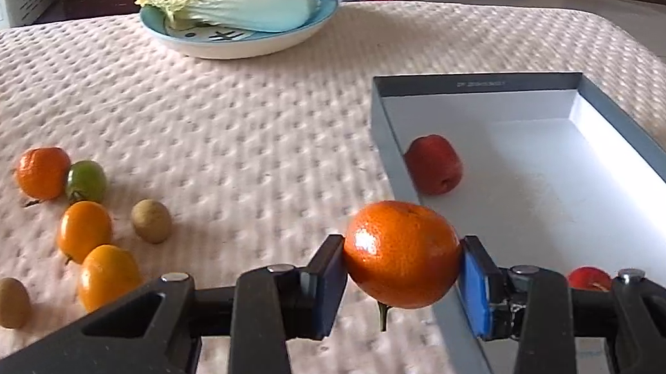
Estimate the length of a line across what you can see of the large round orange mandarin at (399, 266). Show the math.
Real size ≈ 3.1 cm
Opposite edges: (394, 307), (409, 203)
Apparent size = √((409 - 394)² + (307 - 203)²) = 105 px
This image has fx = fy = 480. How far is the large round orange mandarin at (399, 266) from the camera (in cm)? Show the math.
Depth = focal length × real size / apparent size = 480 × 3.1 / 105 = 14.2 cm
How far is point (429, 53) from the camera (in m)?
0.464
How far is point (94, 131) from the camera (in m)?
0.303
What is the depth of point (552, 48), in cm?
51.5
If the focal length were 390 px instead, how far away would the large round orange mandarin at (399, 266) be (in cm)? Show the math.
Depth = focal length × real size / apparent size = 390 × 3.1 / 105 = 11.5 cm
